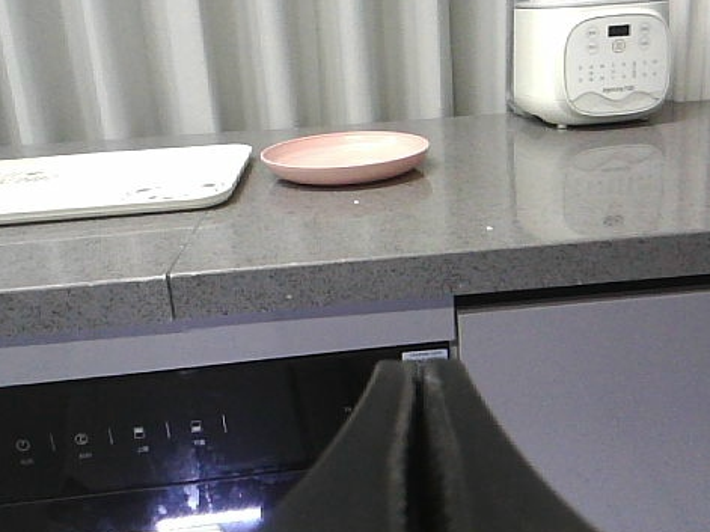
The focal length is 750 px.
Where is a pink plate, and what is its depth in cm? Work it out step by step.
Position in the image: (368, 149)
Opposite edges: (261, 158), (422, 158)
Size in the image = 422 − 261 = 161 px
Physical size ≈ 18.7 cm
Depth = focal length × physical size / size in the image = 750 × 18.7 / 161 = 87.1 cm
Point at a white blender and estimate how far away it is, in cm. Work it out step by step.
Position in the image: (590, 29)
Opposite edges: (513, 8), (667, 8)
Size in the image = 667 − 513 = 154 px
Physical size ≈ 21.2 cm
Depth = focal length × physical size / size in the image = 750 × 21.2 / 154 = 103.2 cm
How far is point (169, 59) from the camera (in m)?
1.181
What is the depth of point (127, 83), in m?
1.186
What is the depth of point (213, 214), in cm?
74.3
